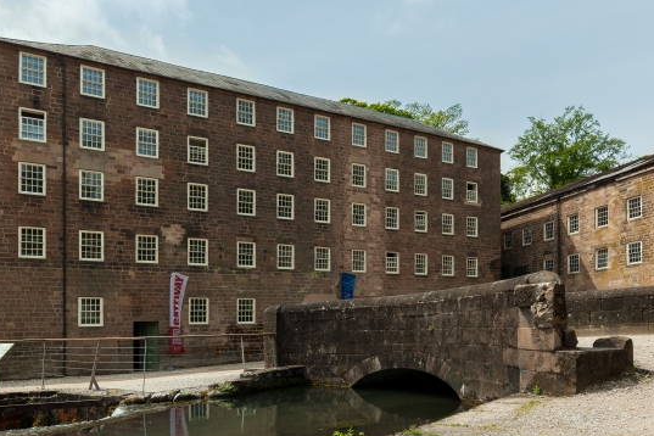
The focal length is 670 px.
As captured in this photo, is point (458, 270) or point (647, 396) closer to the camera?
point (647, 396)

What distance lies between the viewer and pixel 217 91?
30.3 m

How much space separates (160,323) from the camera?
89.6 feet

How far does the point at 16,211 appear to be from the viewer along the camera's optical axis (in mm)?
24606

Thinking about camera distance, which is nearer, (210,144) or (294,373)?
(294,373)

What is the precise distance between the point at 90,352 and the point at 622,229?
26446 millimetres

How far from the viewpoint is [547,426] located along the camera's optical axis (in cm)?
761

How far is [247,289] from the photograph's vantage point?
1177 inches

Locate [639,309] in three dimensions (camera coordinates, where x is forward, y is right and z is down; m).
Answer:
(15.39, 7.19, 2.12)

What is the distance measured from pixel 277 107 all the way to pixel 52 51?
10.4m

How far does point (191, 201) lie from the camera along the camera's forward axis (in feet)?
95.1

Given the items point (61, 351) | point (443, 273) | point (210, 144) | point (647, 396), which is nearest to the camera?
point (647, 396)

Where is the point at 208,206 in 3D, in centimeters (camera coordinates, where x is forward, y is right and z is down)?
(2935, -523, -51)

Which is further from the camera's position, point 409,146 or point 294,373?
point 409,146

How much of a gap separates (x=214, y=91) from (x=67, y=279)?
35.0ft

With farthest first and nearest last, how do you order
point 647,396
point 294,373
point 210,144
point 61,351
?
point 210,144 > point 61,351 > point 294,373 > point 647,396

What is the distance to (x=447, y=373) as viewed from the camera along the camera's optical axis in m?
13.7

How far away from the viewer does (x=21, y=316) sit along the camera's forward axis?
24.1m

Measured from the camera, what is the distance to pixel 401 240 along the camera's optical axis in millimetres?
35352

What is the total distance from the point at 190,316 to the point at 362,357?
13185 mm

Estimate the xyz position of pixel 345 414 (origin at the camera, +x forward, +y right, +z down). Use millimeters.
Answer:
(13857, 382, 4126)

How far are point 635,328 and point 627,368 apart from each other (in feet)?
18.2

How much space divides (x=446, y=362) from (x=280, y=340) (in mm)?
6881
